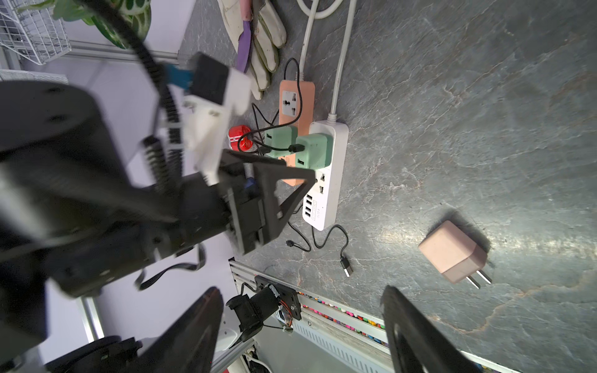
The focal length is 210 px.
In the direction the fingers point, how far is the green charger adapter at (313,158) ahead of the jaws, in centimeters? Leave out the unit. 18.5
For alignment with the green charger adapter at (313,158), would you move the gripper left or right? right
